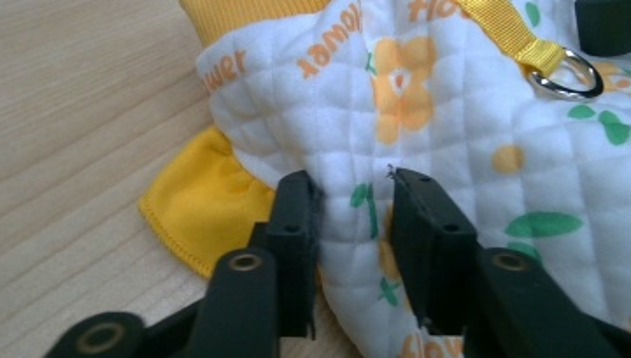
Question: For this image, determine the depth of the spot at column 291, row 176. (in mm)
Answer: 89 mm

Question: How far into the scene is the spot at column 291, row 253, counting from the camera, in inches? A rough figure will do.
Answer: 3 in

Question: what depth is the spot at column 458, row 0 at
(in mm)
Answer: 103 mm

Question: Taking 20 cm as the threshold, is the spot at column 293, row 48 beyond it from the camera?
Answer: no

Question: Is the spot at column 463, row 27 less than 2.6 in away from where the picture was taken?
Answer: no

